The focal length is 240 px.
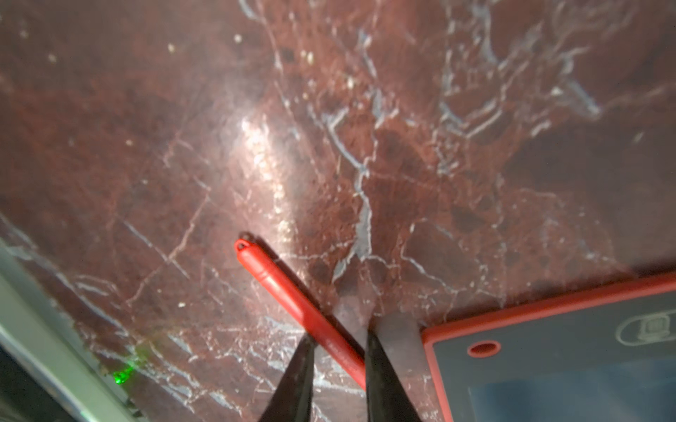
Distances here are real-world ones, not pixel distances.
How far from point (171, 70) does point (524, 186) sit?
10.4 cm

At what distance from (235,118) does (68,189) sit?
67 millimetres

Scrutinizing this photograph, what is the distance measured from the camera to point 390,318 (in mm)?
89

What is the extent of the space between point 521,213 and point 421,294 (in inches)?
1.55

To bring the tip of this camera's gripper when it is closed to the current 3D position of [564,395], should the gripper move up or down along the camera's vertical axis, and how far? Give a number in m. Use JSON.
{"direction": "down", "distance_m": 0.018}

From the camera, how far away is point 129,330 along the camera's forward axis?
0.103m

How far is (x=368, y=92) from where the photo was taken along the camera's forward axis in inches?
2.46

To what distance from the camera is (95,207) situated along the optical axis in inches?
3.25

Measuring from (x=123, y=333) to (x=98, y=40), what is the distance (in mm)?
107

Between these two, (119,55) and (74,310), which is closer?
(119,55)

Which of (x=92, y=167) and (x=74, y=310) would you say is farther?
(x=74, y=310)

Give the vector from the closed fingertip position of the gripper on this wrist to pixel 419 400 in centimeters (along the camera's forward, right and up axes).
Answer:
(1.0, 3.7, -2.9)

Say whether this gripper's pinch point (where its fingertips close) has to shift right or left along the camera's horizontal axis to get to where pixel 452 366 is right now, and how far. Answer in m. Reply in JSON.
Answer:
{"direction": "right", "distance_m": 0.044}

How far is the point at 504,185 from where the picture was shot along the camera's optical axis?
2.68 inches

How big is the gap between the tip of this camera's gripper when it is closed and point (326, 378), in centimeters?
2.2

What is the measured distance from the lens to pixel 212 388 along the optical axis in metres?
0.114

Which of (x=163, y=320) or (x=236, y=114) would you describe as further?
(x=163, y=320)

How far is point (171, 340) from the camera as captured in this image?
104 mm

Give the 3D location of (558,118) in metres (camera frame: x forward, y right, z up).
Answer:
(0.061, 0.057, 0.022)

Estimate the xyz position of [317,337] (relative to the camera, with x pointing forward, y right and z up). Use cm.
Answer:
(9.3, -0.8, -4.7)

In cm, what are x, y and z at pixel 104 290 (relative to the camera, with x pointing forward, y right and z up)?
(9.6, -9.5, -3.1)

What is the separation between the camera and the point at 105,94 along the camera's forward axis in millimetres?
68

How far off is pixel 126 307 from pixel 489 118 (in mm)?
147

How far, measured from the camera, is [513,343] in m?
0.084

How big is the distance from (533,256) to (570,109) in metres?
0.041
